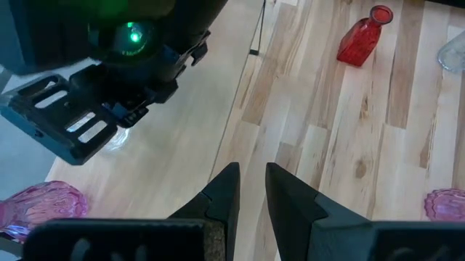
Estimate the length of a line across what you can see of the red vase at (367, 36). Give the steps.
Real size ≈ 5.1 cm
Edges: (353, 26), (376, 43)
Apparent size = √((376 - 353)² + (43 - 26)²) = 29 px
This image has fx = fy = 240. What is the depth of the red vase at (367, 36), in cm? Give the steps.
Depth = focal length × real size / apparent size = 240 × 5.1 / 29 = 42.2 cm
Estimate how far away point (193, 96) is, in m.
0.312
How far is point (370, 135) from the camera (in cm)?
44.1
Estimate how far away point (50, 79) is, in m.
0.144
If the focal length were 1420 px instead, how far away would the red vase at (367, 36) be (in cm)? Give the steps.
Depth = focal length × real size / apparent size = 1420 × 5.1 / 29 = 249.7 cm
